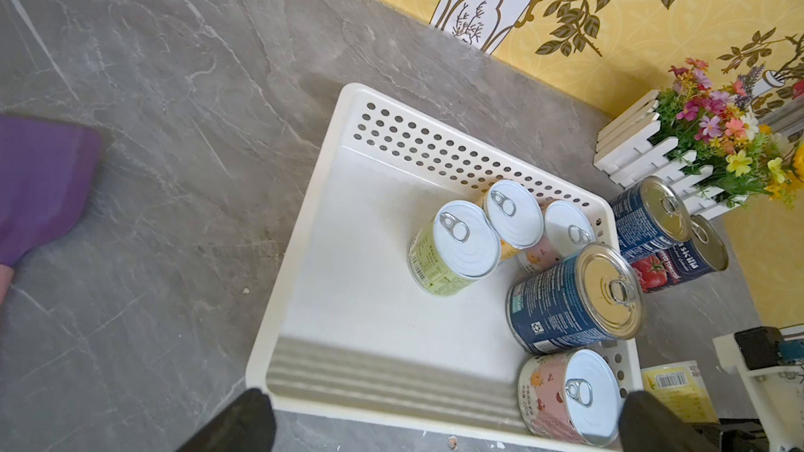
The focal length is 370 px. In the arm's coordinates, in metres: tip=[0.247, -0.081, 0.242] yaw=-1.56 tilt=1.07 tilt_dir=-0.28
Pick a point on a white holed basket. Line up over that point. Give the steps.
White holed basket: pixel (284, 282)
Where the gripper would land: (295, 425)
Error right in the image ≈ -0.033 m
Error up in the image ≈ 0.076 m
Image right, in the arm's axes = (cos(yaw), sin(yaw)) = (cos(-1.56), sin(-1.56)) = (0.011, -1.000)
Image up, in the arm's axes = (-sin(yaw), cos(yaw)) = (1.000, 0.011)
Move = error right × image right + error up × image up = -0.033 × (0.011, -1.000) + 0.076 × (1.000, 0.011) = (0.076, 0.034) m
Goal = tip + move = (0.247, -0.081) + (0.076, 0.034) = (0.323, -0.047) m
Distance to move = √(0.076² + 0.034²) = 0.083 m
Lined up before moving (within 0.02 m)? 0.083 ≥ 0.02, so no
